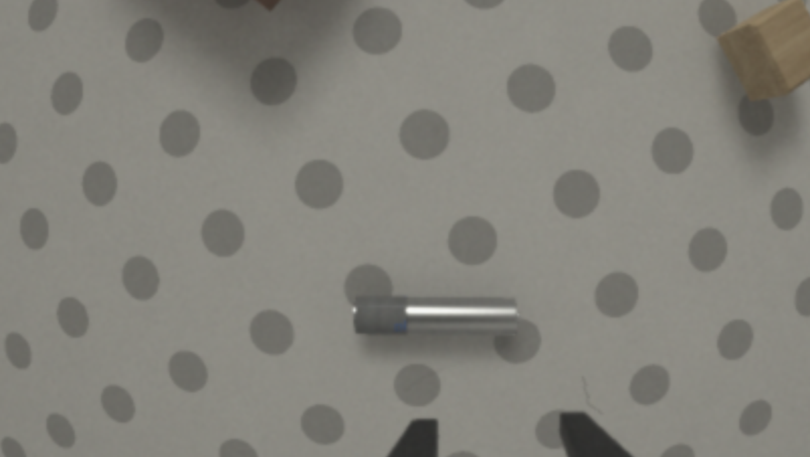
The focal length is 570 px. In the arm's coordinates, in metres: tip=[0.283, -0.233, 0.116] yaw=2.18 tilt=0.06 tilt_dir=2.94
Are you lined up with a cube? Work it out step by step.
Cube: pixel (776, 49)
Where the gripper would land: (476, 335)
Error right in the image ~ 0.084 m
Error up in the image ~ 0.080 m
Image right, in the arm's axes = (cos(yaw), sin(yaw)) = (cos(2.18), sin(2.18)) = (-0.572, 0.820)
Image up, in the arm's axes = (-sin(yaw), cos(yaw)) = (-0.820, -0.572)
Move = error right * image right + error up * image up = 0.084 * (-0.572, 0.820) + 0.080 * (-0.820, -0.572) = (-0.114, 0.023) m
Goal = tip + move = (0.283, -0.233) + (-0.114, 0.023) = (0.169, -0.210) m
Length of the move = sqrt((-0.114)**2 + 0.023**2) = 0.116 m
Lined up (within 0.02 m)? 0.116 >= 0.02, so no
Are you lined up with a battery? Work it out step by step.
Battery: pixel (435, 316)
Where the gripper would land: (476, 335)
Error right in the image ~ -0.011 m
Error up in the image ~ 0.009 m
Image right, in the arm's axes = (cos(yaw), sin(yaw)) = (cos(2.18), sin(2.18)) = (-0.572, 0.820)
Image up, in the arm's axes = (-sin(yaw), cos(yaw)) = (-0.820, -0.572)
Move = error right * image right + error up * image up = -0.011 * (-0.572, 0.820) + 0.009 * (-0.820, -0.572) = (-0.001, -0.014) m
Goal = tip + move = (0.283, -0.233) + (-0.001, -0.014) = (0.282, -0.247) m
Length of the move = sqrt((-0.001)**2 + (-0.014)**2) = 0.014 m
Lined up (within 0.02 m)? 0.014 < 0.02, so yes
